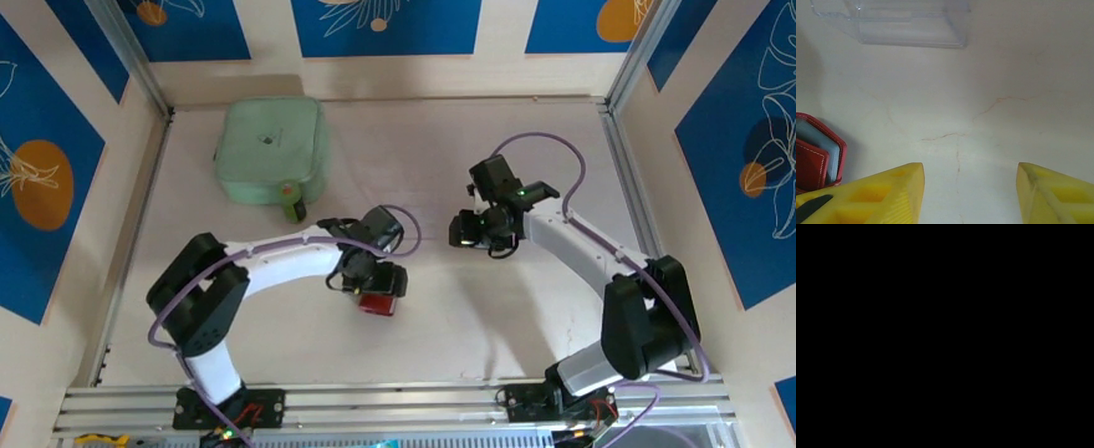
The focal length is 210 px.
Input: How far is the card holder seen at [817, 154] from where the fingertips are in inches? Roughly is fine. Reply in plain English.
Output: 6 in from the fingertips.
